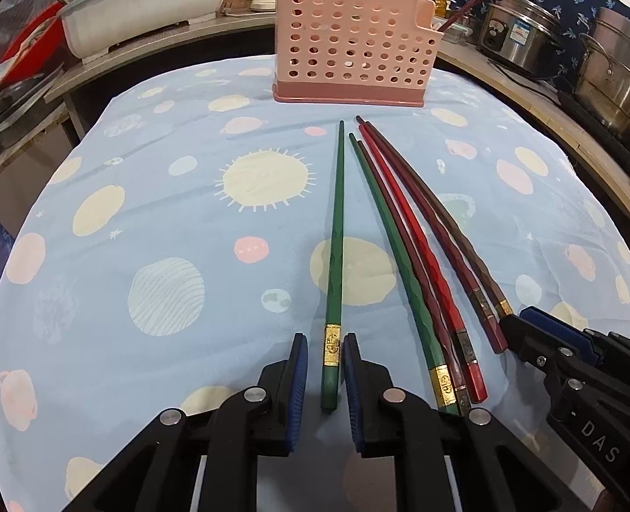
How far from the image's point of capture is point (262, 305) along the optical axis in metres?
0.137

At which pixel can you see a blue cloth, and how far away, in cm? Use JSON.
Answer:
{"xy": [151, 228], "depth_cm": 16.2}

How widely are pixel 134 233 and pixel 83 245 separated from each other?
0.158 feet

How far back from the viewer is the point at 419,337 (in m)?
0.131

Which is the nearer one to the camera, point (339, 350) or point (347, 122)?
point (339, 350)

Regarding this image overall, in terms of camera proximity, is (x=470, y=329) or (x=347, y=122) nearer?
(x=470, y=329)

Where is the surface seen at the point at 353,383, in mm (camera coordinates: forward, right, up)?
(84, 12, -41)

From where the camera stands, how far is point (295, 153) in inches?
8.36

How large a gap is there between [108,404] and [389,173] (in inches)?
9.20

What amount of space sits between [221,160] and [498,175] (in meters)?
0.252

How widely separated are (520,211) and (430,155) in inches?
3.78

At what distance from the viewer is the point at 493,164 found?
0.235m

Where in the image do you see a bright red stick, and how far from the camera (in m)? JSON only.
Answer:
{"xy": [428, 255], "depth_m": 0.156}

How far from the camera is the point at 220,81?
31.4 cm

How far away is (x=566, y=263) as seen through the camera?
0.167 metres

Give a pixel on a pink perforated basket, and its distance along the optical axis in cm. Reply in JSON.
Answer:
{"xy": [354, 59], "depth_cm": 24.1}

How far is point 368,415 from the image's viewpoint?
0.218 feet

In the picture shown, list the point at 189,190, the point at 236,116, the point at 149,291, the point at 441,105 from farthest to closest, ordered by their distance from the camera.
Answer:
1. the point at 441,105
2. the point at 236,116
3. the point at 189,190
4. the point at 149,291

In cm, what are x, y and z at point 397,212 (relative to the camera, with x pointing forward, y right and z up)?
(17.6, 5.3, 2.9)

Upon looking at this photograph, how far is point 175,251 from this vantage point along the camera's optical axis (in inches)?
6.02
